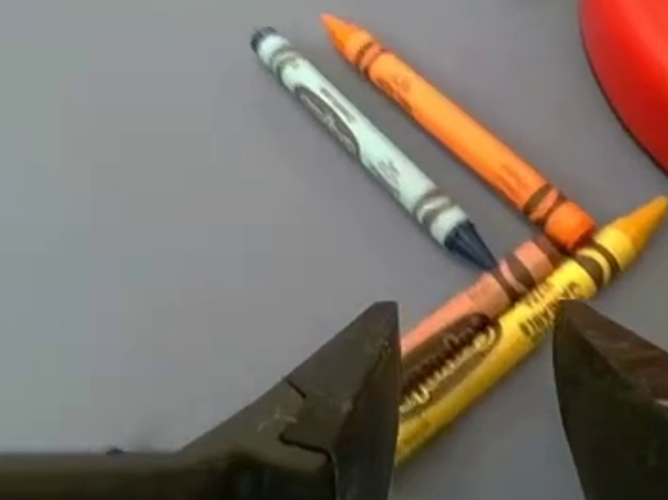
Please report the distance between the lens and the blue crayon at pixel (358,137). 0.145 metres.
Which is closer to the end-of-arm tool, the orange crayon at pixel (453,129) or the yellow crayon at pixel (578,269)? The yellow crayon.
gripper has to go left to reach the blue crayon at pixel (358,137)? (yes/no) Yes.
